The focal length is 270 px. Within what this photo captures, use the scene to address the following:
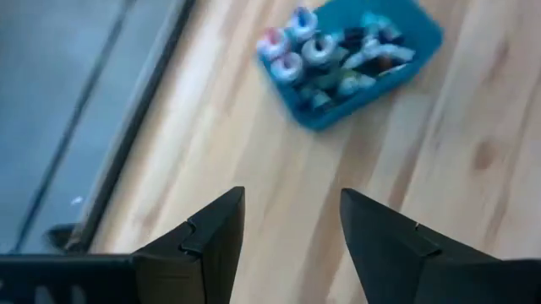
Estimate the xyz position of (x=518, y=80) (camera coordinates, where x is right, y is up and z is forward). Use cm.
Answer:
(29.2, 8.7, 32.1)

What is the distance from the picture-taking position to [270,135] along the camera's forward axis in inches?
15.23

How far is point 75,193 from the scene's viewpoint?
4.976ft

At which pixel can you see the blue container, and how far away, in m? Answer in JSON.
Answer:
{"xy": [420, 35], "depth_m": 0.307}

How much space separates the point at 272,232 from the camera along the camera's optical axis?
1.171 feet

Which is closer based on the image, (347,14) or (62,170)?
(347,14)

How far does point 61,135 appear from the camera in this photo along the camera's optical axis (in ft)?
5.379

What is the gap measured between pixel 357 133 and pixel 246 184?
164 mm

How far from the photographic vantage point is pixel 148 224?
0.405 m

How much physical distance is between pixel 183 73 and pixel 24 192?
1808mm

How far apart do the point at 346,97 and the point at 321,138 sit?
0.200ft

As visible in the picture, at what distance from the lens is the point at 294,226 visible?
0.352 metres

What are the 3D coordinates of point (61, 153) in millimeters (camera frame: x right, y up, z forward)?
(-1247, 6, 1600)

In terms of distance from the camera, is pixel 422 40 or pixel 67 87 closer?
pixel 422 40

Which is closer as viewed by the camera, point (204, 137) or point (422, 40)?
point (422, 40)

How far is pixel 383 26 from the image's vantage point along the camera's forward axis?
0.339 m

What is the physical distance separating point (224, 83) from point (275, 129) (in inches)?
4.56

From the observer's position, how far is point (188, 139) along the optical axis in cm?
41.9
